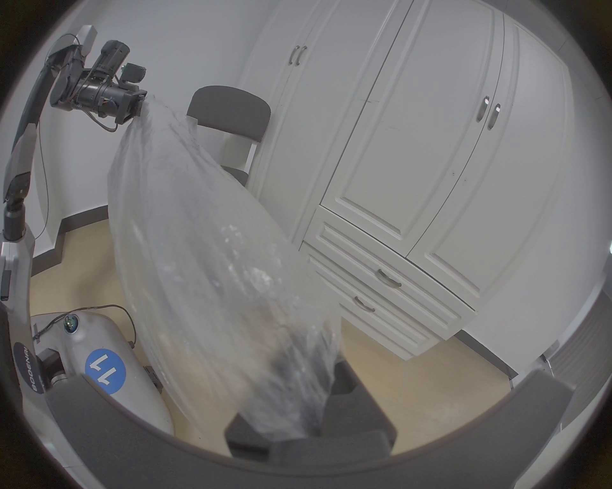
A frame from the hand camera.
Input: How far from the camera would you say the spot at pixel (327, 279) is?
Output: Roughly 76.9 centimetres.
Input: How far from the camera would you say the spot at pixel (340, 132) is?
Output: Roughly 53.9 centimetres.
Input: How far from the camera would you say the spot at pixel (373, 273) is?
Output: Roughly 62.6 centimetres.
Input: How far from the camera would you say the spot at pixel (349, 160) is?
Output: Roughly 56.0 centimetres.
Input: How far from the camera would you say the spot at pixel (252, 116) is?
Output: Roughly 60.6 centimetres.
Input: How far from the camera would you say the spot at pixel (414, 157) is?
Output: Roughly 44.4 centimetres.
